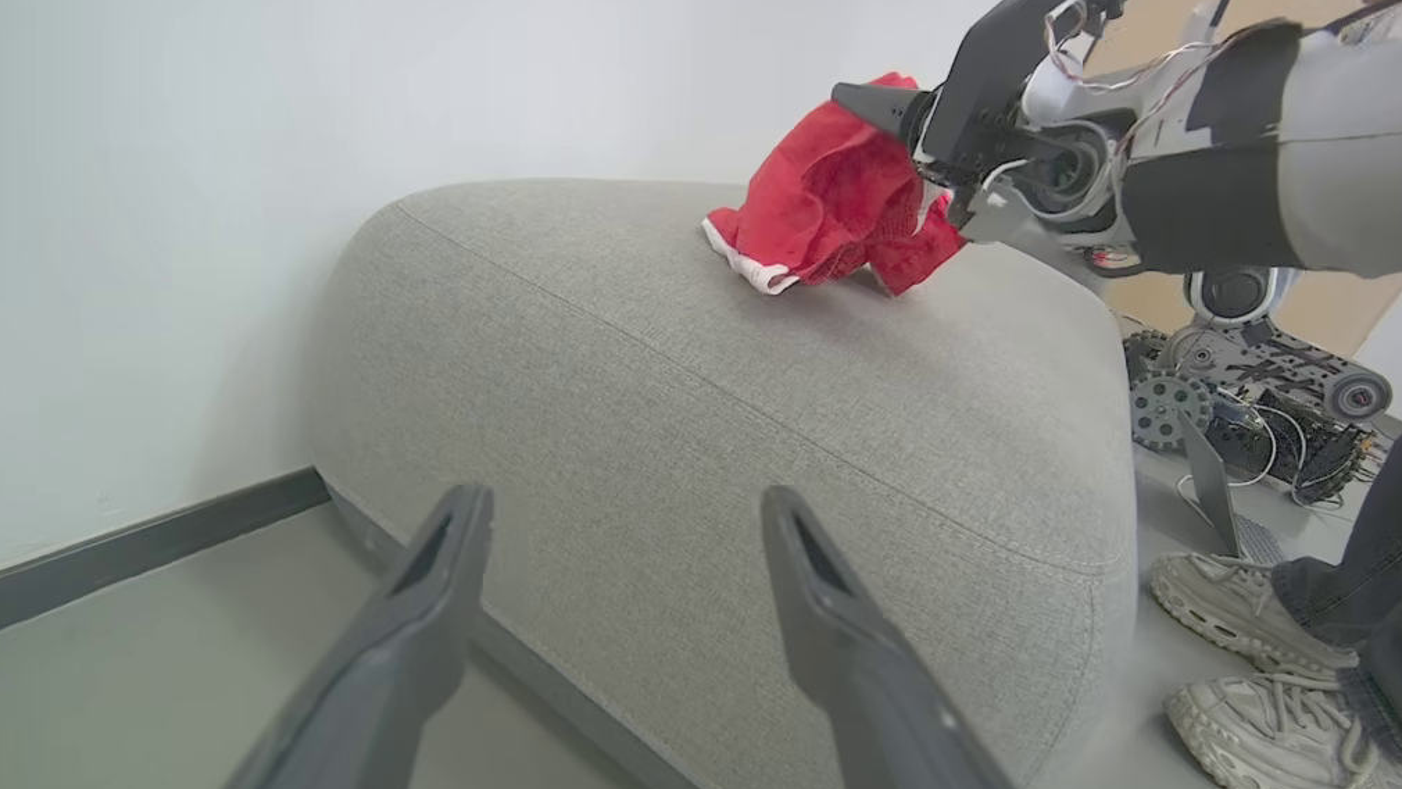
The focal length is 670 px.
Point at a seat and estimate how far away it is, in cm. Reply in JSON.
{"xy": [700, 410], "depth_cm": 36.0}
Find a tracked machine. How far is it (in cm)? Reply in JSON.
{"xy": [1255, 396], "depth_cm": 126.9}
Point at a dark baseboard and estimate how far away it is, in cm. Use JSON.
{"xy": [7, 596], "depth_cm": 45.8}
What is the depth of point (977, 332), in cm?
47.5
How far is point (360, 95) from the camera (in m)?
0.47
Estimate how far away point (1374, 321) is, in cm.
163.1
